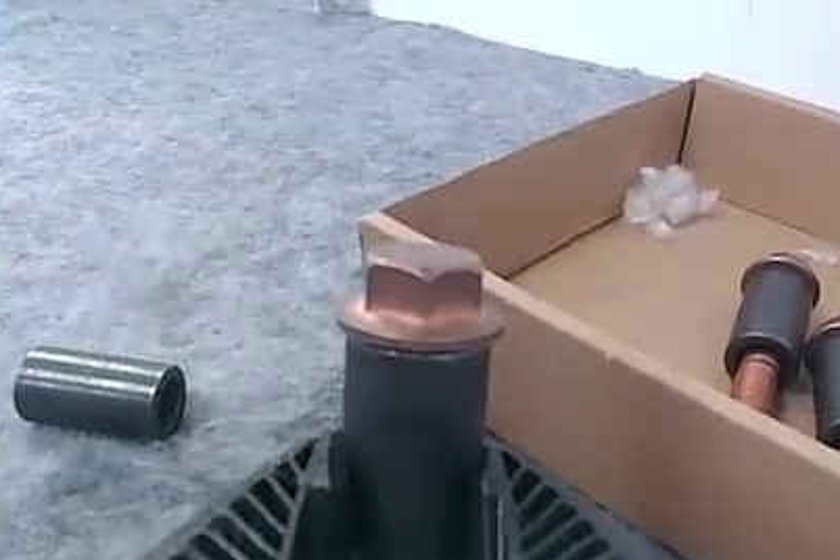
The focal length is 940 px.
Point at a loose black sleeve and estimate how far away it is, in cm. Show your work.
Location: (101, 389)
Edges: (16, 384), (183, 406)
Size in pixels = sqrt((183 - 16)^2 + (406 - 384)^2) = 168 px
Real size: about 3.5 cm
Depth = focal length * real size / size in pixels = 940 * 3.5 / 168 = 19.6 cm
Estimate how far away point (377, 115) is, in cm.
37.1
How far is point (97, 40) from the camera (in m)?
0.432
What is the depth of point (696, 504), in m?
0.176
